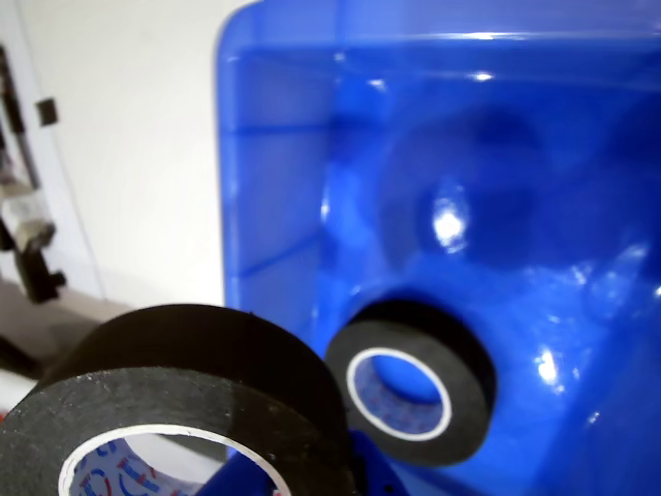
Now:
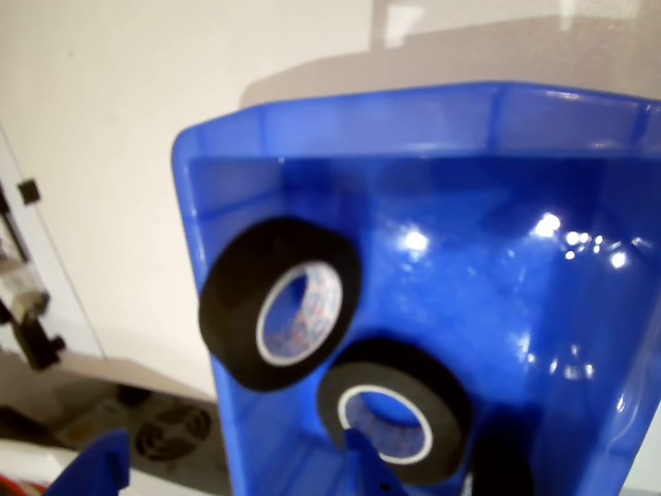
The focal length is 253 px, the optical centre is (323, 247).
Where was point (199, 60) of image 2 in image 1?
out of view
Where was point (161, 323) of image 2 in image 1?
[166, 273]
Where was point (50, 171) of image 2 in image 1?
[71, 90]
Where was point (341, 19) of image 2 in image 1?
out of view
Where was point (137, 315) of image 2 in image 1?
[143, 261]
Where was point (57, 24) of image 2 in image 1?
out of view
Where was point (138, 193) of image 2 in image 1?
[161, 127]
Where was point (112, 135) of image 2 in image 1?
[141, 58]
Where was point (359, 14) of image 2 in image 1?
out of view
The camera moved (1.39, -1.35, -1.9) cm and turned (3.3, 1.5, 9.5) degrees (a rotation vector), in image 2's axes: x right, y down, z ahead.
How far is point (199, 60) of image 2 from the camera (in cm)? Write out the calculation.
Match in image 1: out of view, so can't triangulate
Depth ~ 16.1 cm
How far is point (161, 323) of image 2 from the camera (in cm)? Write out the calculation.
Match in image 1: (166, 273)
Lens distortion: small
Corrected for the turn = (166, 273) rotated by (-3.3, -1.5, -9.5) degrees = (163, 315)
Disparity in y = 315 - 323 = -8 px, too small to triangulate
Depth ~ 26.9 cm
